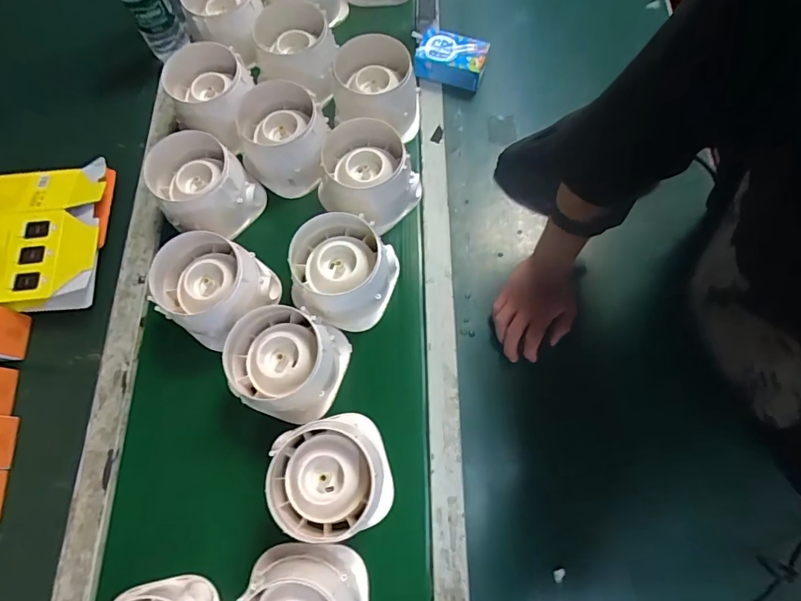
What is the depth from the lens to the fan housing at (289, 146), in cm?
67.5
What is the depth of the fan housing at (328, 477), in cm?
52.5
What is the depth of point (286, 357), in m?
0.530
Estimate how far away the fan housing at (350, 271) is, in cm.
60.8
